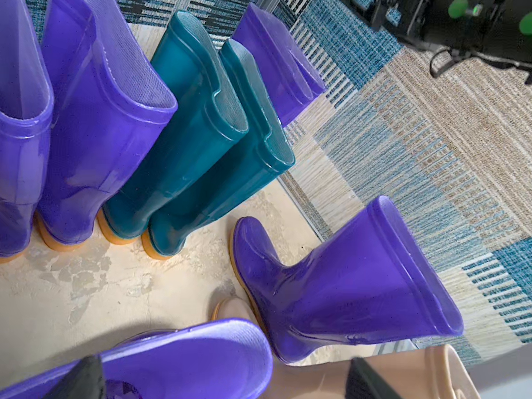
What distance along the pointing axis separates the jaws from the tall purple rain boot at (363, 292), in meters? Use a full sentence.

The axial distance from the jaws to the tall purple rain boot at (363, 292) is 0.217 meters.

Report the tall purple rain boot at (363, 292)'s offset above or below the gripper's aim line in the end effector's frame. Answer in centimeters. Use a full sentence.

In the gripper's own frame, the vertical correction needed to align with the tall purple rain boot at (363, 292) is 16.9 centimeters down.

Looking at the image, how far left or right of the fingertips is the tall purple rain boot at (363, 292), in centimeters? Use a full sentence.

In the left-right direction, the tall purple rain boot at (363, 292) is displaced from the claw by 16.5 centimeters to the right.

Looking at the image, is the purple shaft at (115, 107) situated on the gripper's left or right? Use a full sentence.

Horizontally, the purple shaft at (115, 107) is offset from the gripper to the left.

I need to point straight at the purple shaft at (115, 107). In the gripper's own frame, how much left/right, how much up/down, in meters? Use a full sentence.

The alignment correction needed for the purple shaft at (115, 107) in the gripper's frame is 0.080 meters to the left and 0.045 meters up.

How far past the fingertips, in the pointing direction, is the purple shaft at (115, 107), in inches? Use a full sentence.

The purple shaft at (115, 107) lies ahead of the gripper tips, along the gripper axis, by 6.3 inches.

